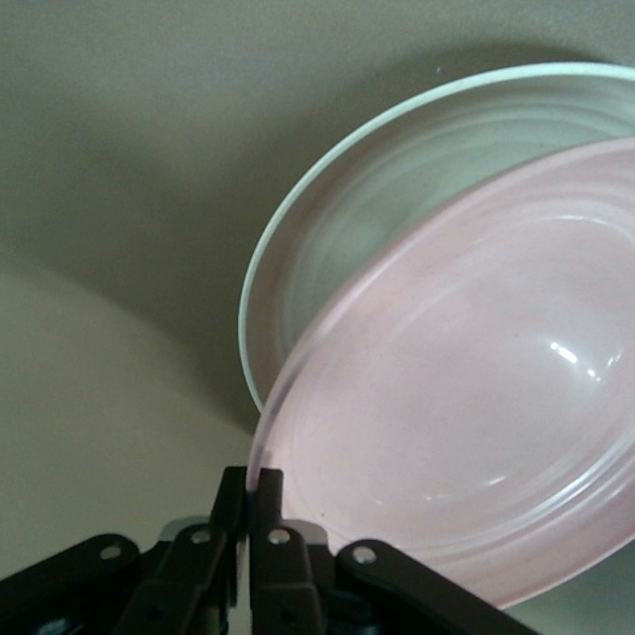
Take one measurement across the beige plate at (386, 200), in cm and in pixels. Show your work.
Actual size ≈ 15.2 cm
Edges: (238, 314), (632, 68)
Apparent size = √((632 − 238)² + (314 − 68)²) = 464 px
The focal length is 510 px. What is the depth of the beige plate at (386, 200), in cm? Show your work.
Distance from the camera = focal length × actual size / apparent size = 510 × 15.2 / 464 = 16.7 cm
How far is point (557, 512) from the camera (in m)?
0.207
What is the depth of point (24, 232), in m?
0.207
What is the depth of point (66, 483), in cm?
28.9
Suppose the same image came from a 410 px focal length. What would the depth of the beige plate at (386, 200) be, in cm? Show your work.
Distance from the camera = focal length × actual size / apparent size = 410 × 15.2 / 464 = 13.4 cm
